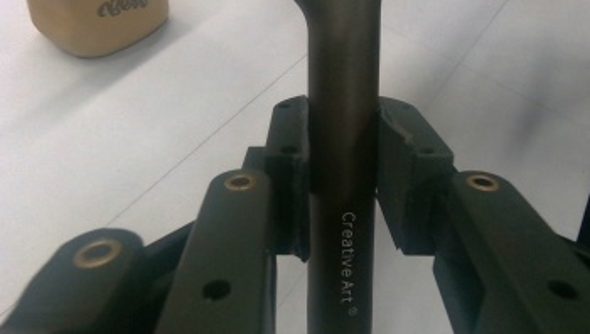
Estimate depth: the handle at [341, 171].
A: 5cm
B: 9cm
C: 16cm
B
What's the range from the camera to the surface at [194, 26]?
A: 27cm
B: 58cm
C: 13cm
A
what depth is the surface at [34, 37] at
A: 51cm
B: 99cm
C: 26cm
C
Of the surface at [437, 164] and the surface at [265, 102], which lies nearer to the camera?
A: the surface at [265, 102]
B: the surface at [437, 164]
B
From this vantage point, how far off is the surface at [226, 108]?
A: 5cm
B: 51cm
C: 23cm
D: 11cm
C
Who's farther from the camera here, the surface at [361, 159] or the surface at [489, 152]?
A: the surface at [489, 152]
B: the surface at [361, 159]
A
